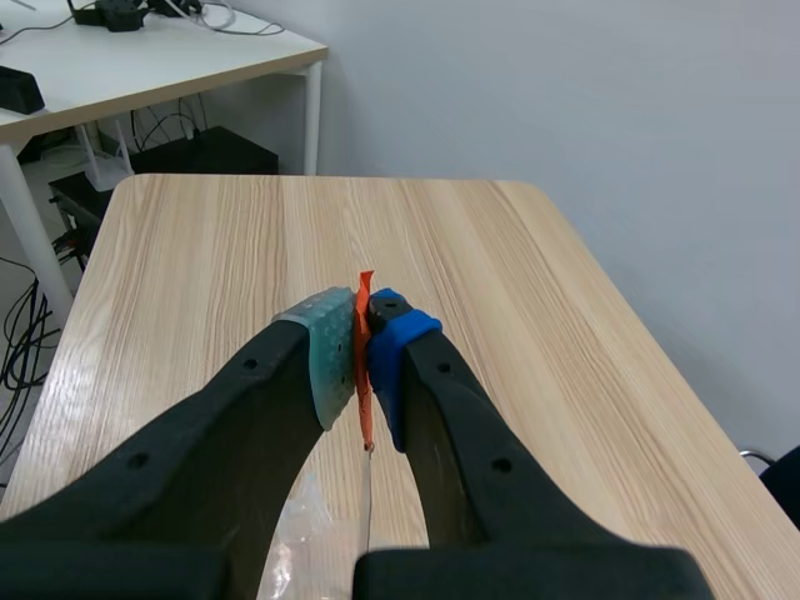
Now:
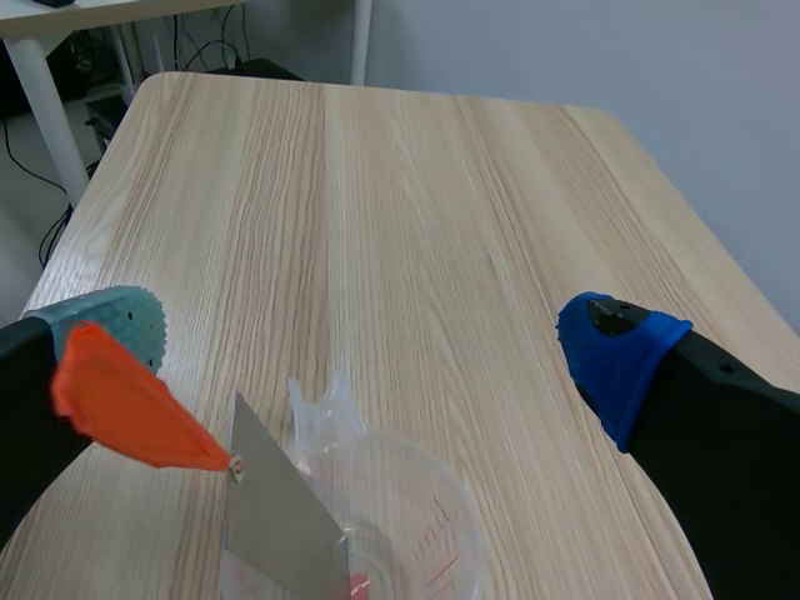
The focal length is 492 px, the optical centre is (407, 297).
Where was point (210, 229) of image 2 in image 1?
[189, 331]
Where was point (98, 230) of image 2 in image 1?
[88, 341]
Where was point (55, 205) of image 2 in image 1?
[13, 272]
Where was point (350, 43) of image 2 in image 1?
[303, 113]
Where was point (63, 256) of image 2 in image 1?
[60, 370]
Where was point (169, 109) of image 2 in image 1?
[142, 213]
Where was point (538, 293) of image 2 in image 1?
[475, 368]
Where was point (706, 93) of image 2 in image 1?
[620, 160]
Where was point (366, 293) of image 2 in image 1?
hidden
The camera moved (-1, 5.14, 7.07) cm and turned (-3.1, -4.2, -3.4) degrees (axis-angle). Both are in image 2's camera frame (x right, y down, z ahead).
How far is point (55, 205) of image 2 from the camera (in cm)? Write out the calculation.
In image 1: (13, 272)
Lens distortion: too large to triangulate
Depth by eye ≈ 137.4 cm
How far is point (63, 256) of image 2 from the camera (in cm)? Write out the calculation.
In image 1: (60, 370)
Lens distortion: small
Without the rotation = (60, 370) rotated by (3.1, 4.2, 3.4) degrees = (110, 322)
Shift in y = 322 - 256 = 66 px
Pixels from centre = 322 - 297 = 25 px
Depth = (focal length · move down - pixels from centre · move ahead) / shift = (492 · 5.14 - 25 · 7.07) / 66 = (2528.88 - 176.75) / 66 = 2352.13 / 66 = 35.6 cm
